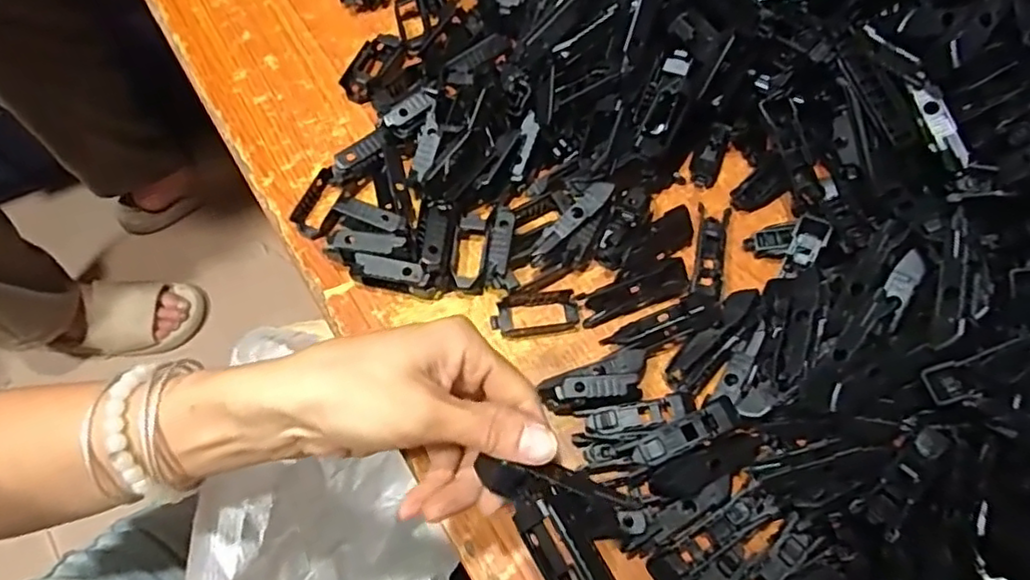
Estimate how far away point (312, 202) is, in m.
0.396
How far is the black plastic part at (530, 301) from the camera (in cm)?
37.7
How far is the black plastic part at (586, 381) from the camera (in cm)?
35.3
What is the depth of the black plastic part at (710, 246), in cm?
39.0
